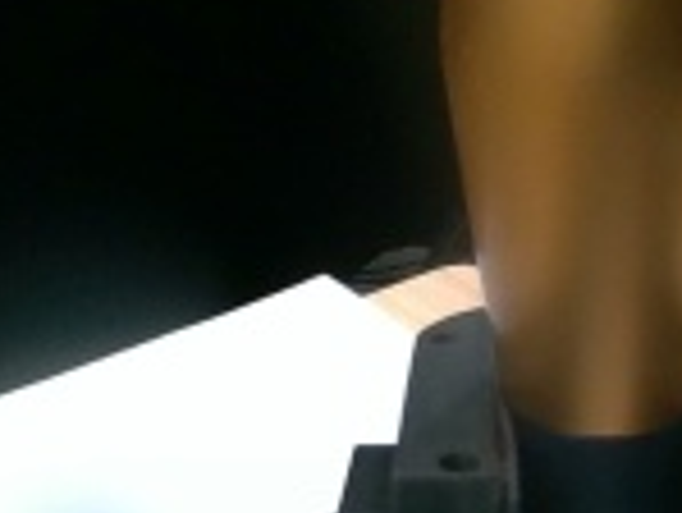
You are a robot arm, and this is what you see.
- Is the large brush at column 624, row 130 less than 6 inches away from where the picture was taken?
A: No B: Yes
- B
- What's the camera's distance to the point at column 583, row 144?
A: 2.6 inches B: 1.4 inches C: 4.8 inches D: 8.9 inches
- A
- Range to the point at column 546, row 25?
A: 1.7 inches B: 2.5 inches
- B
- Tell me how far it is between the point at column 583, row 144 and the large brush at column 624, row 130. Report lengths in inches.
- 0.1 inches.
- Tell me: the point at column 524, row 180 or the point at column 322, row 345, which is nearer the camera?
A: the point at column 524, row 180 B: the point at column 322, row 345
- A
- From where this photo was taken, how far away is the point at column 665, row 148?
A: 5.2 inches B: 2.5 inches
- B
